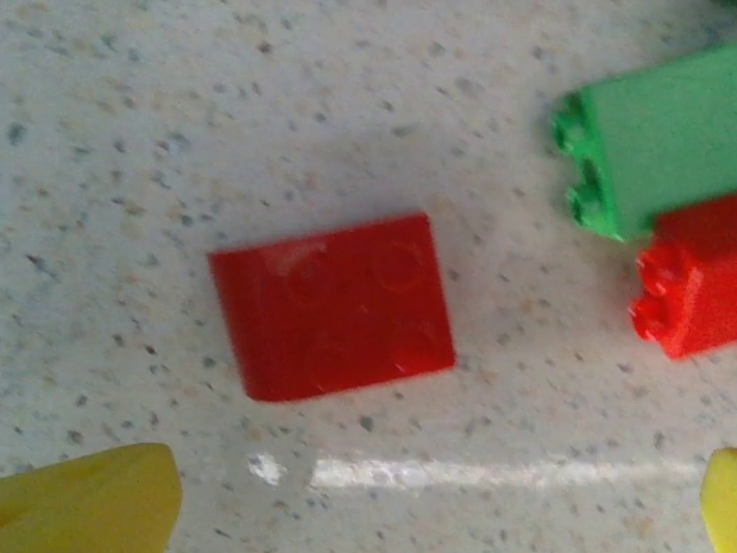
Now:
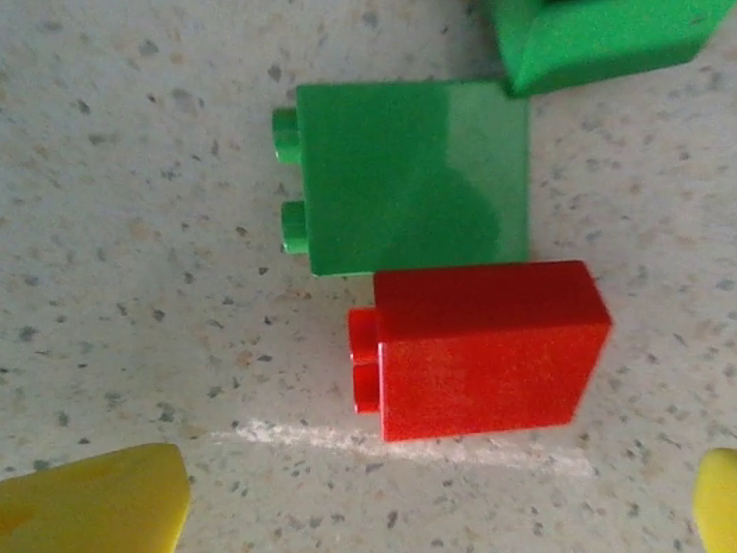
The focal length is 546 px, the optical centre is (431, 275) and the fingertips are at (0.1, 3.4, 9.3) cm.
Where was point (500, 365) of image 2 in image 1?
out of view
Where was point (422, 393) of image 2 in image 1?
[717, 307]
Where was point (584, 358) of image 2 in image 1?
out of view
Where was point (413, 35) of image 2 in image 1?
[647, 2]
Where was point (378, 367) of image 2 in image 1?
[687, 292]
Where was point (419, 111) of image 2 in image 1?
[684, 77]
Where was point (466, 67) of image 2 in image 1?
[694, 20]
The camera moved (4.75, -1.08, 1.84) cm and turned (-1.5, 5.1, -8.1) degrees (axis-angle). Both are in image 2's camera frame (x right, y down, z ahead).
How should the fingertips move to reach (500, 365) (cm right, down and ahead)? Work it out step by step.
In image 1: out of view, so can't triangulate
Depth by eye ≈ 9.1 cm
Right of the camera = (x - centre x) * depth / focal length = (500 - 431) * 9.1 / 546 = 1.1 cm
Down from the camera = (y - centre y) * depth / focal length = (365 - 275) * 9.1 / 546 = 1.5 cm
From the fingertips = (right, down, depth) - fingertips = (1.1, 1.5, 9.1) - (0.1, 3.4, 9.3) = (1.0, -1.9, -0.2) cm
Would the fingertips close on that exact spot? no
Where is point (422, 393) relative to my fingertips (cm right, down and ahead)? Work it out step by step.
In image 1: (717, 307)
Lens distortion: small
With the camera's turn undone = (717, 307) rotated by (1.5, -5.1, 8.1) degrees = (651, 327)
Disparity in x = 651 - 422 = 229 px
Pixels from centre = 651 - 431 = 220 px
Depth = (focal length * move right - pixels from centre * move ahead) / disparity = (546 * 4.75 - 220 * 1.84) / 229 = (2593.5 - 404.8) / 229 = 2188.7 / 229 = 9.6 cm
Right of the camera = (x - centre x) * depth / focal length = (422 - 431) * 9.6 / 546 = -0.2 cm
Down from the camera = (y - centre y) * depth / focal length = (393 - 275) * 9.6 / 546 = 2.1 cm
From the fingertips = (right, down, depth) - fingertips = (-0.2, 2.1, 9.6) - (0.1, 3.4, 9.3) = (-0.3, -1.3, 0.3) cm
Would the fingertips close on that exact spot? maybe
